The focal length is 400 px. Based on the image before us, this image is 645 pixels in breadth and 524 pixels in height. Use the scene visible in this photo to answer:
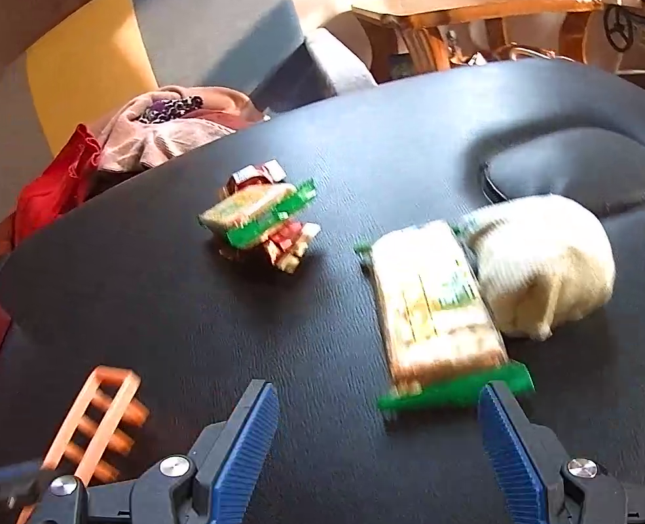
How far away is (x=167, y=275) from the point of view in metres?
0.295

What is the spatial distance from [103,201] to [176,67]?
566mm

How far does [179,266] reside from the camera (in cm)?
29.9

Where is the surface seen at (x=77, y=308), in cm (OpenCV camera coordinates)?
(-21.9, 3.7, 31.0)

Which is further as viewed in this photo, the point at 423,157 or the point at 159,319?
the point at 423,157

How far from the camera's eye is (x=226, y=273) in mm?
272

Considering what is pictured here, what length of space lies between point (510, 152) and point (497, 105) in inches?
3.89

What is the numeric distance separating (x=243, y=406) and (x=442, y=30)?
2.906ft

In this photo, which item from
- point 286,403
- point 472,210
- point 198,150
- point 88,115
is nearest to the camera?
point 286,403

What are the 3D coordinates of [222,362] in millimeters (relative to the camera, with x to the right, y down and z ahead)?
(-56, 55, 214)

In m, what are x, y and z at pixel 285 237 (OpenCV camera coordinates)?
(-0.024, -0.015, 0.253)

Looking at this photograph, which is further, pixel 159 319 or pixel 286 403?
pixel 159 319

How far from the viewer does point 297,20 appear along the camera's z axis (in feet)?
2.806

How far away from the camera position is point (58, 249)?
0.426 metres

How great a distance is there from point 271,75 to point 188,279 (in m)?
0.780

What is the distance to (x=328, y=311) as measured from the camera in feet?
0.718

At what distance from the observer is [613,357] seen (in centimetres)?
14.3

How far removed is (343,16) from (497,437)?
4.373ft

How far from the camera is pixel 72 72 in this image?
33.07 inches

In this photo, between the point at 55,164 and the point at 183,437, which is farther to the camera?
the point at 55,164

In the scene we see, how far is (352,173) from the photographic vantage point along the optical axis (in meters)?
0.319

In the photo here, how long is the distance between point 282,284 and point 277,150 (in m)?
0.197

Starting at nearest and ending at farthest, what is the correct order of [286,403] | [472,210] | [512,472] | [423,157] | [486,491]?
[512,472] < [486,491] < [286,403] < [472,210] < [423,157]
